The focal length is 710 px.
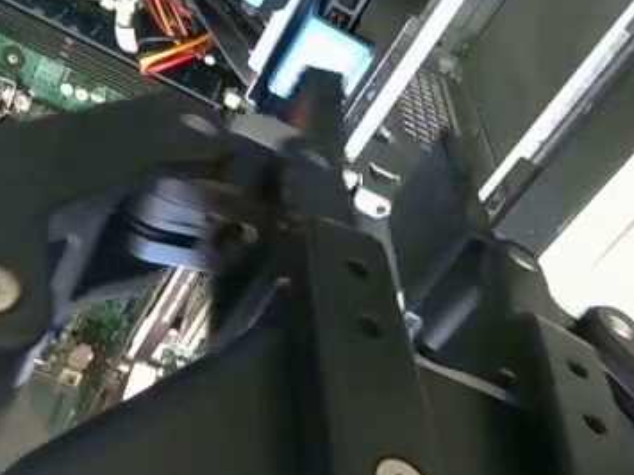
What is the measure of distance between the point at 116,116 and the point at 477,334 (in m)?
0.063

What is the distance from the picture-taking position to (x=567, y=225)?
0.210m

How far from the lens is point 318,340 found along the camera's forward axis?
0.076 meters

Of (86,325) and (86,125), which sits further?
(86,325)

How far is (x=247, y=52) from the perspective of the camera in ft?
0.898

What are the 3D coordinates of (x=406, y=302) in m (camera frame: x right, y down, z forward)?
(0.016, 0.011, 0.127)

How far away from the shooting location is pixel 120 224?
0.324 ft

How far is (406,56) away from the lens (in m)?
0.202

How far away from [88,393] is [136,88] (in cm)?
19.6

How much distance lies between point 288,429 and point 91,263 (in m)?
0.039

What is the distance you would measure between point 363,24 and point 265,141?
9.7cm

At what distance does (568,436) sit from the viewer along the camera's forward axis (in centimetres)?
7.9

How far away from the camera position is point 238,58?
0.273 meters

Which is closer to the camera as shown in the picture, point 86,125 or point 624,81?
point 86,125

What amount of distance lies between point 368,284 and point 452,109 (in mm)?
241

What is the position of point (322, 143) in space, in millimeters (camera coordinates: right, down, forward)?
(1, -17, 127)

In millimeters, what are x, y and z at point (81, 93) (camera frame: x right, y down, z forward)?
(-119, -73, 356)

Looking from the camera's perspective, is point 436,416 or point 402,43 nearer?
point 436,416

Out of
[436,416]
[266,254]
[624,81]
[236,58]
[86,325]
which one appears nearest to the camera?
[436,416]

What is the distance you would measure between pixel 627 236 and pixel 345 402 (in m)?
0.400

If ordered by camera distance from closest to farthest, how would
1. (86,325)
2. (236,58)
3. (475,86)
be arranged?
(236,58) < (475,86) < (86,325)

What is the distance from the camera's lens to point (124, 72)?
0.347 meters

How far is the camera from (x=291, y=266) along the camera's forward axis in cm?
9.1
